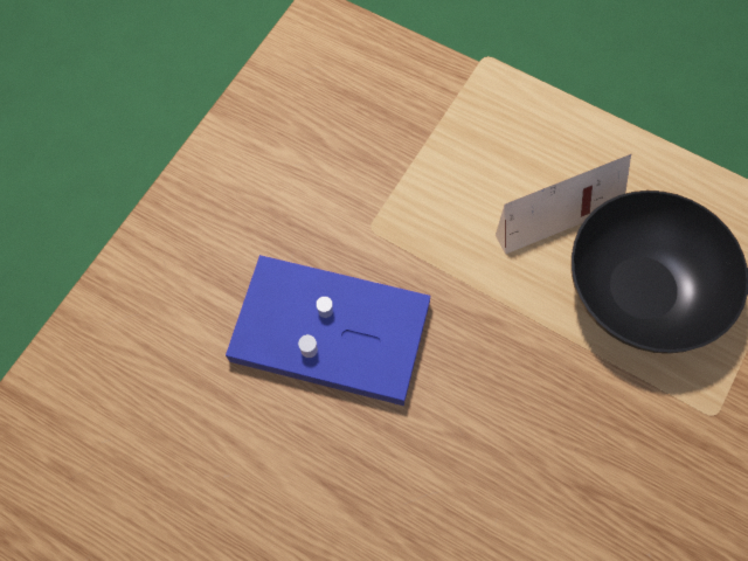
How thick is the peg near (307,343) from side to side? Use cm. 1.9
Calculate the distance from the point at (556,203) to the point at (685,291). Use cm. 17.8
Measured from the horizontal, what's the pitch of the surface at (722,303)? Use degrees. 56
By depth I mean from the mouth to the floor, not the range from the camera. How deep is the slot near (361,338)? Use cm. 0.3
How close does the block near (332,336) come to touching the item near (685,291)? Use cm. 15.5
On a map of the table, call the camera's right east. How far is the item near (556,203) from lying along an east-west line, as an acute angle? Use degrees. 23
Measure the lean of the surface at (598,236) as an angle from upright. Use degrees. 41
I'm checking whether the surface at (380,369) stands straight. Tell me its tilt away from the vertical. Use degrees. 90
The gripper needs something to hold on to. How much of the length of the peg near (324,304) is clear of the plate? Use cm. 2.1
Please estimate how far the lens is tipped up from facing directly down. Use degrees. 22
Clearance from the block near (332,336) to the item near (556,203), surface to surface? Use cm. 10.8
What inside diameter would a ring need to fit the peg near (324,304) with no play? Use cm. 1.7
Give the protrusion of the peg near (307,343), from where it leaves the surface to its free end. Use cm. 2.3
